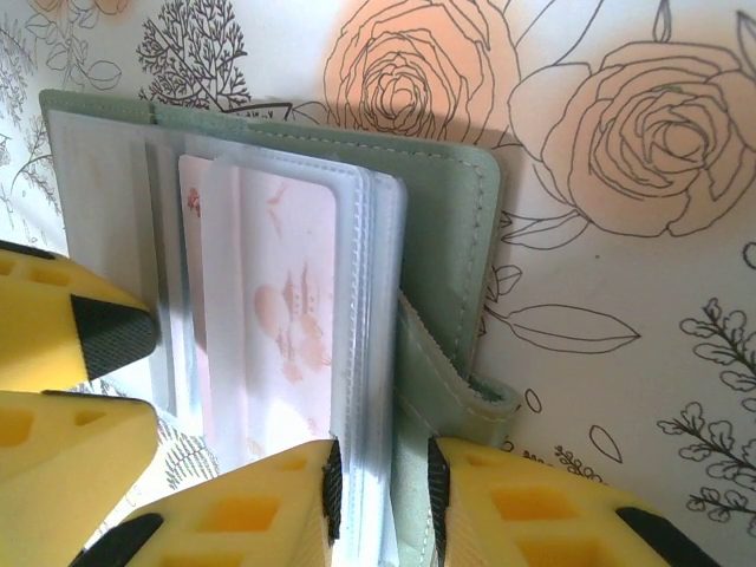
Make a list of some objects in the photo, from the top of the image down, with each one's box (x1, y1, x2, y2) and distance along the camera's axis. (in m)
green card holder: [40, 91, 519, 567]; 0.079 m
pink card: [180, 156, 335, 460]; 0.094 m

